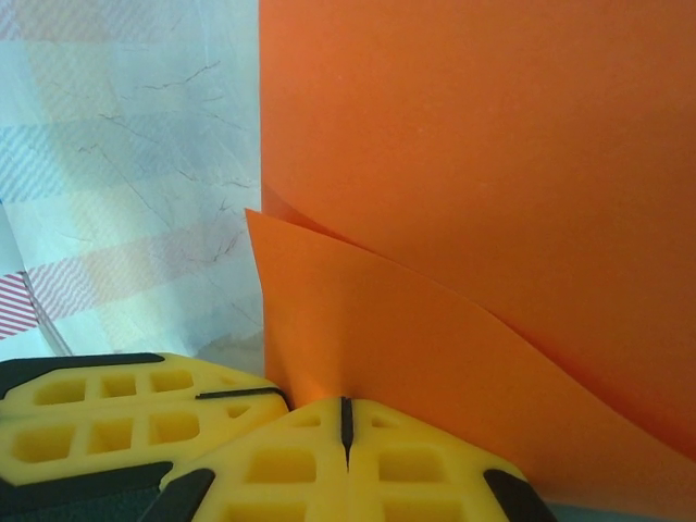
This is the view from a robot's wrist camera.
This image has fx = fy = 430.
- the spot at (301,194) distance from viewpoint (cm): 8.5
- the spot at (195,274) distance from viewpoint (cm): 13.6
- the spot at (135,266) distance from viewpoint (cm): 17.9
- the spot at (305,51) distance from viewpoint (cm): 7.2
